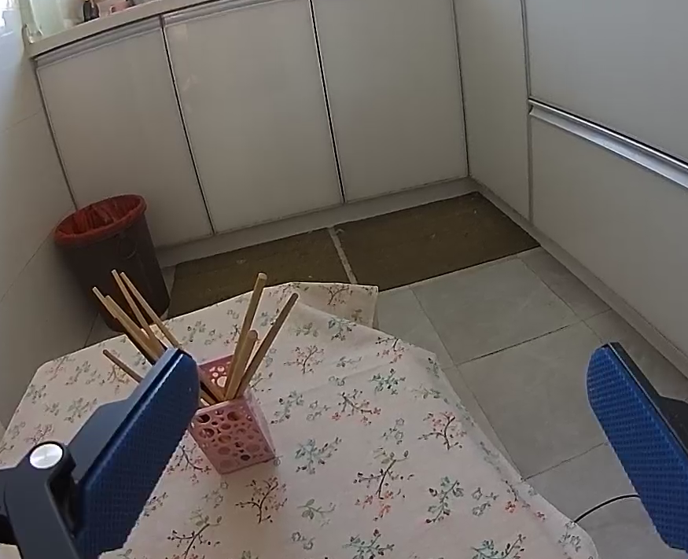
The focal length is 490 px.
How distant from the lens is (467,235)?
1.33 metres

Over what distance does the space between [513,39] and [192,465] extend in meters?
1.03

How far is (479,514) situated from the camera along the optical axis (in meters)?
0.40

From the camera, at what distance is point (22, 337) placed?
0.89m

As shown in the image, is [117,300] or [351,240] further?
[351,240]

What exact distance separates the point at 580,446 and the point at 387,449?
0.41 metres

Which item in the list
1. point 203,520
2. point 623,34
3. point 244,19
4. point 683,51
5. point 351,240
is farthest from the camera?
point 351,240

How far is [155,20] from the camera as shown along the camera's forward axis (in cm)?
107.1

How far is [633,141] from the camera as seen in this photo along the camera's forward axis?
677 mm

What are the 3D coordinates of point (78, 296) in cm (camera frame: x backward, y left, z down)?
(-120.8, 74.3, 6.8)

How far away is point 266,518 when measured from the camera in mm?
435

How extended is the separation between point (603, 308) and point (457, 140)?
707 mm

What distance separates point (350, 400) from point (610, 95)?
0.65 meters

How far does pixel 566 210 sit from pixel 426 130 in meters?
0.56

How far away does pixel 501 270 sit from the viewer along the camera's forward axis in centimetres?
116.3

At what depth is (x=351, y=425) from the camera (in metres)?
0.52

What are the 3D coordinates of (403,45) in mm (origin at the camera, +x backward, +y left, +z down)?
(-1228, -158, -649)

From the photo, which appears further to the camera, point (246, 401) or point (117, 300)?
point (117, 300)

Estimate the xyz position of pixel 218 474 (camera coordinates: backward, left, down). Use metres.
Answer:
(-0.492, 0.141, 0.216)

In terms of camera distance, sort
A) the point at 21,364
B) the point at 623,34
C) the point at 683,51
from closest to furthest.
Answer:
1. the point at 683,51
2. the point at 623,34
3. the point at 21,364

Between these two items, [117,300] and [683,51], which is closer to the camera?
[683,51]

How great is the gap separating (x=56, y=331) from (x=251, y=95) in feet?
2.65

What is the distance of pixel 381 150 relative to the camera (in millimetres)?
1389
